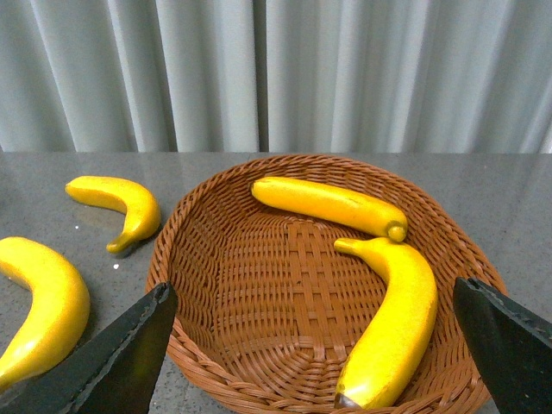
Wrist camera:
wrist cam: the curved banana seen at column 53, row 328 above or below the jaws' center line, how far 12.8 centimetres down
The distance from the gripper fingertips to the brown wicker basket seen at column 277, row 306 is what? Around 20.5 centimetres
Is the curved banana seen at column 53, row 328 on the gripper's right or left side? Left
